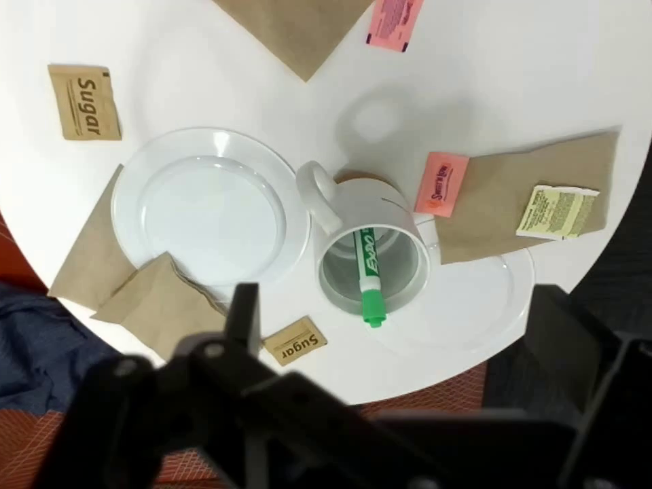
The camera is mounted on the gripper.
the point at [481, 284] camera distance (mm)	532
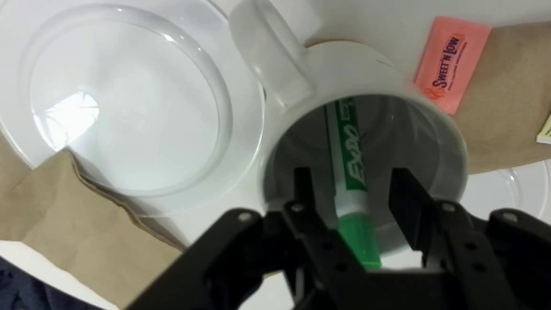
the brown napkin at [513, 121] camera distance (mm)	255
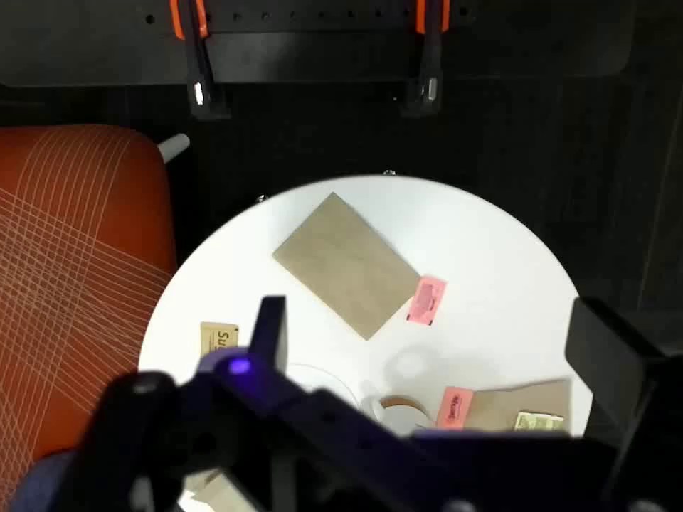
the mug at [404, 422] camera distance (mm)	633
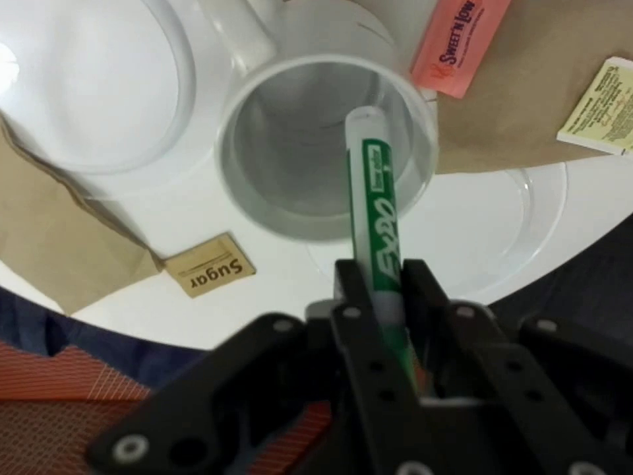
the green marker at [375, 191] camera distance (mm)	175
